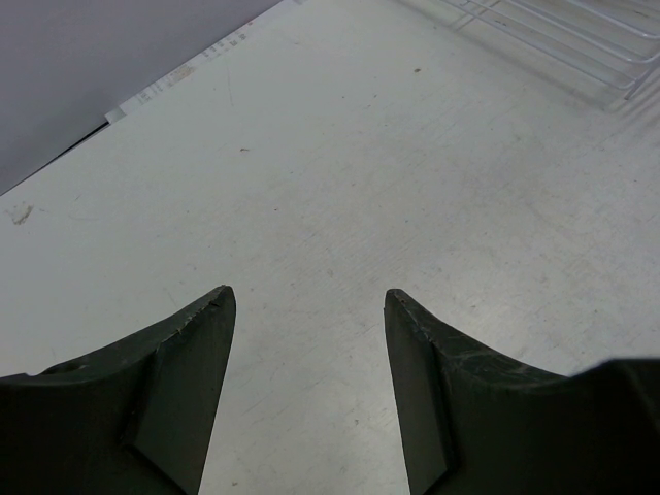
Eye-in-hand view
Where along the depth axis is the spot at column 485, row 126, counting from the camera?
38.3 centimetres
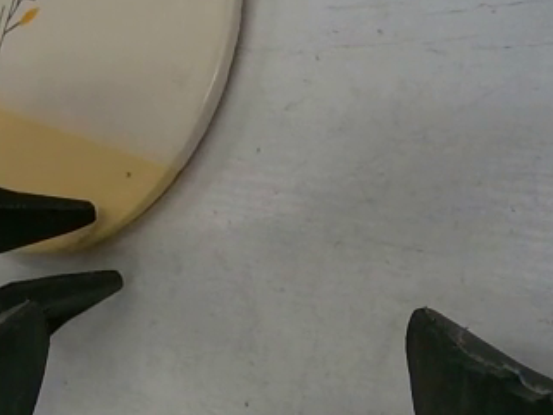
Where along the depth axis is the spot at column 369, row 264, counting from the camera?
23.3 centimetres
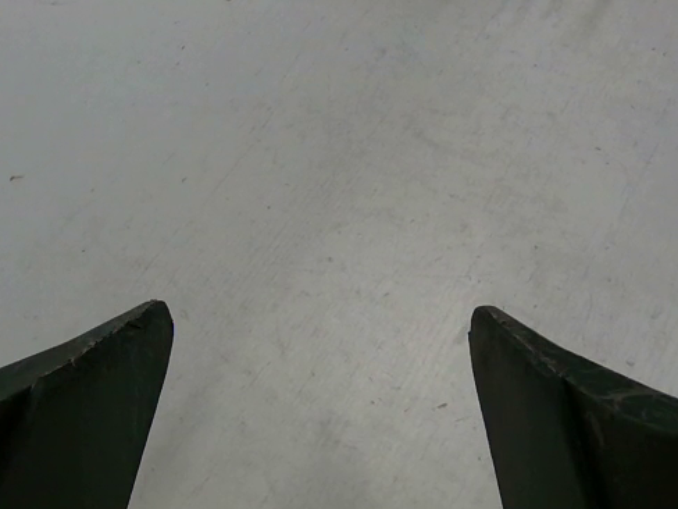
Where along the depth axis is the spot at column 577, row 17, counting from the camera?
34.6 centimetres
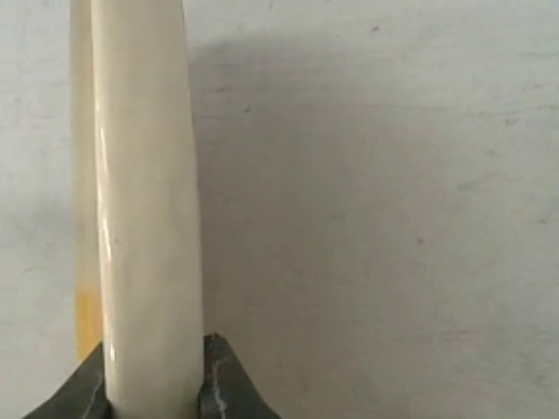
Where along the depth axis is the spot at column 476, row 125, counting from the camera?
22.4 centimetres
